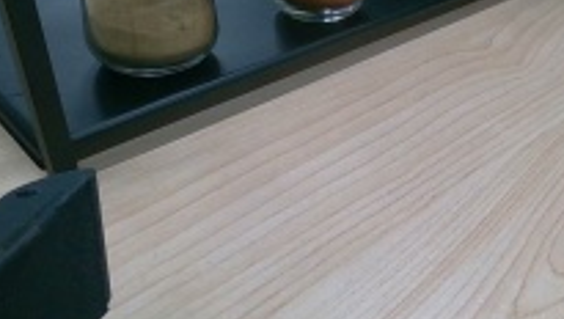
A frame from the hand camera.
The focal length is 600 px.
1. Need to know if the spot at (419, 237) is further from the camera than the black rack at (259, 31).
no
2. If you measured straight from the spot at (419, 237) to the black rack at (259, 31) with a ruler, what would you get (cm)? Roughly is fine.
Roughly 19 centimetres in a straight line.
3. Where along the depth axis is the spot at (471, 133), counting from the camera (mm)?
Approximately 306 millimetres.
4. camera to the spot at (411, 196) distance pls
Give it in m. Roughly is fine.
That's 0.26 metres.
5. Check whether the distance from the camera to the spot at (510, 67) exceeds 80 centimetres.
no
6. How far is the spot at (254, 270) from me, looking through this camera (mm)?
227 millimetres, roughly.
